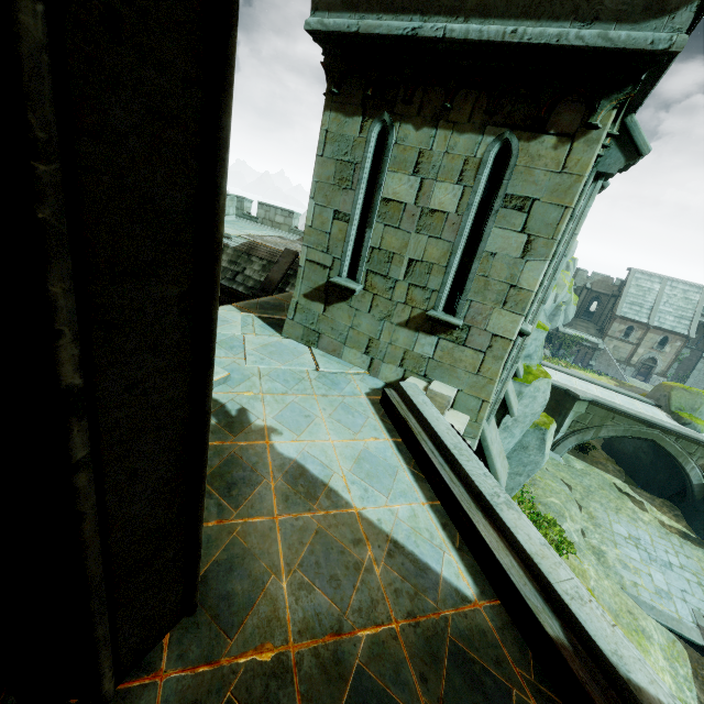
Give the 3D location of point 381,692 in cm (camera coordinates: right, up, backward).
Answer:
(17, -198, -205)

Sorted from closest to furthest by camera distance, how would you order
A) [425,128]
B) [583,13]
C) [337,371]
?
[583,13] < [425,128] < [337,371]

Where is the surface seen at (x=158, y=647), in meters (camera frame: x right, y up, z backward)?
(-1.10, -1.69, -2.01)

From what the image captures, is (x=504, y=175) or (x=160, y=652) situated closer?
(x=160, y=652)

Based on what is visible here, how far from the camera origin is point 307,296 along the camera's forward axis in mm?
5910

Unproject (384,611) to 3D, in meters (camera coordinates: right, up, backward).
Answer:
(0.23, -1.81, -2.46)

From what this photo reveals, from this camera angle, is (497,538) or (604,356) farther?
(604,356)

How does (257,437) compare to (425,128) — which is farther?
(425,128)

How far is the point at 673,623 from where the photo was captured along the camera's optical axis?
14.9 meters

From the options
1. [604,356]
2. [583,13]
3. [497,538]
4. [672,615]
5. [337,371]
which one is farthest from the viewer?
[604,356]

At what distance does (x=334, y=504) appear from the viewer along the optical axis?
3199 millimetres

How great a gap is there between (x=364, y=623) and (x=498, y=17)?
559cm

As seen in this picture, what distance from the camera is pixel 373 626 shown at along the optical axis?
236 cm

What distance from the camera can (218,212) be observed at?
123cm

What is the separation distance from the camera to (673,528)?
67.0 ft

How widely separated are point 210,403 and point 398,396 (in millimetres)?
3438

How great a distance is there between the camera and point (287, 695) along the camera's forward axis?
6.39 feet

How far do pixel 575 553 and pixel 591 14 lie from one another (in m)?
18.9

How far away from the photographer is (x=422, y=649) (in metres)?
2.30

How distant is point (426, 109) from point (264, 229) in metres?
15.6

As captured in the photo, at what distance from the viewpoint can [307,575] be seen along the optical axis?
2564 mm

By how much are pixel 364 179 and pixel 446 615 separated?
16.3 feet

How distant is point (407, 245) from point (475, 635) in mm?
4246
